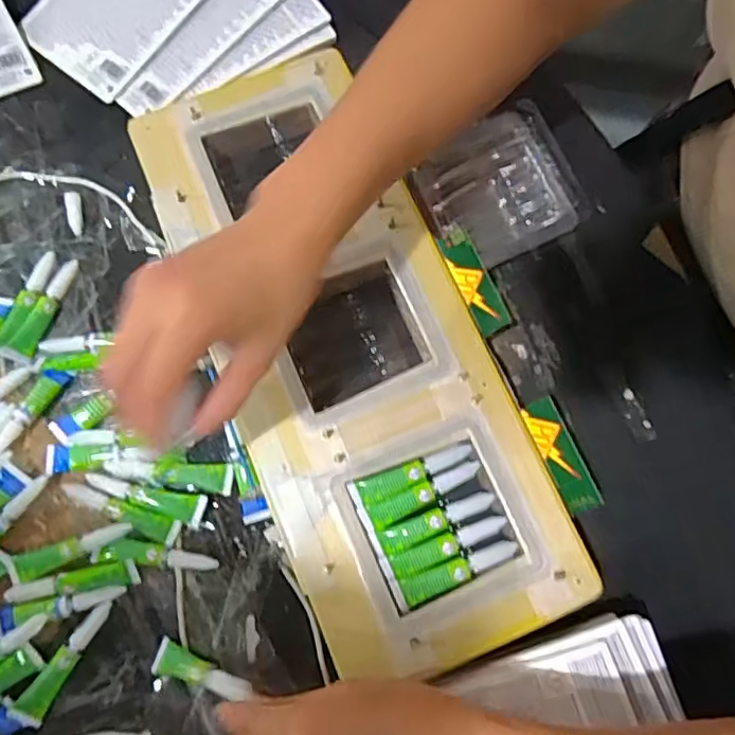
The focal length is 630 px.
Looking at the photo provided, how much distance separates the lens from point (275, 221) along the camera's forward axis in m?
0.297

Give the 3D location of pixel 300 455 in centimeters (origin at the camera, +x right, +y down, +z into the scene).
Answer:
(-4.3, 5.6, 39.8)

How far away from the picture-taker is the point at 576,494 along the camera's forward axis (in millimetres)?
391

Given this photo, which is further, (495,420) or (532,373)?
(532,373)

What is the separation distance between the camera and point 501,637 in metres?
0.373

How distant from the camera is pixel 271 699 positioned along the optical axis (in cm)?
33.3

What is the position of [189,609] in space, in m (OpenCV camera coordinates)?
(-0.117, 0.159, 0.411)

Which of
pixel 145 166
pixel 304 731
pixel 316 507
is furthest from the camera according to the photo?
pixel 145 166

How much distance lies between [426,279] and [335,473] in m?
0.146

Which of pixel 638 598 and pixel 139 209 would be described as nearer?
pixel 638 598

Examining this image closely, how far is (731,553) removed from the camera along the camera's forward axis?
16.59 inches

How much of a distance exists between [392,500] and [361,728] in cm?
13.3

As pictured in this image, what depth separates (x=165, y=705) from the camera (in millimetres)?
395

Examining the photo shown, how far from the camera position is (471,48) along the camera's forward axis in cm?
33.6

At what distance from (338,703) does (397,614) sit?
3.00 inches

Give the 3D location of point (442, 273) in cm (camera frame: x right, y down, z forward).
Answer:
(5.1, -6.4, 43.1)

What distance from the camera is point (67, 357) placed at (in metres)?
0.439

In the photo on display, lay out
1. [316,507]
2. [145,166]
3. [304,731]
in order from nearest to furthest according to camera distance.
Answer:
[304,731] → [316,507] → [145,166]

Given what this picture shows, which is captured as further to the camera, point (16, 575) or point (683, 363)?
point (683, 363)

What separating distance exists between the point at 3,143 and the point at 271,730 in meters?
0.469

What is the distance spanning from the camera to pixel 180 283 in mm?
269

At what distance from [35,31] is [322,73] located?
24.9cm

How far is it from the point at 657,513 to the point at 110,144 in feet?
1.600
